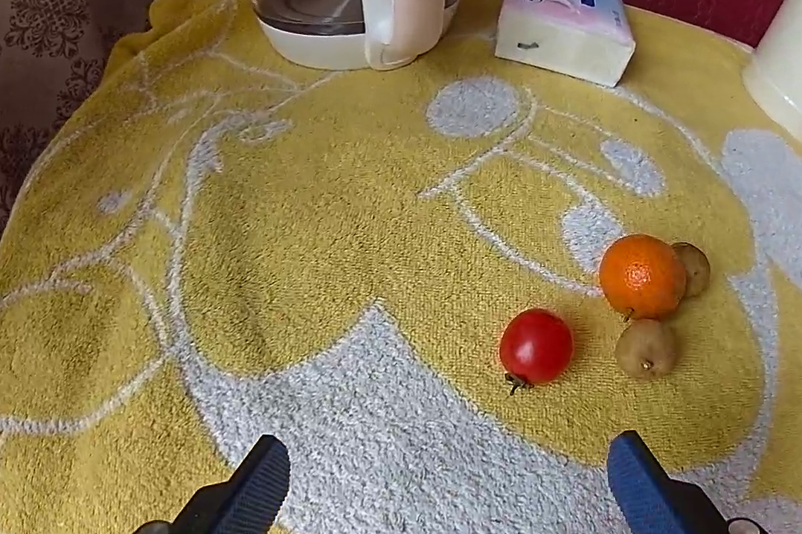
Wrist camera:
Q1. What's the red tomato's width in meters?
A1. 0.029 metres or so.

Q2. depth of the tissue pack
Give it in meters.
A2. Estimated at 0.245 metres.

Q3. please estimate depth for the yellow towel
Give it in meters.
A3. Close to 0.203 metres.

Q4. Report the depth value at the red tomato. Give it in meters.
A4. It's roughly 0.169 metres from the lens.

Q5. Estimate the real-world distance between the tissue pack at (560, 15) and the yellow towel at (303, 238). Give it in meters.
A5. Best guess: 0.215 metres.

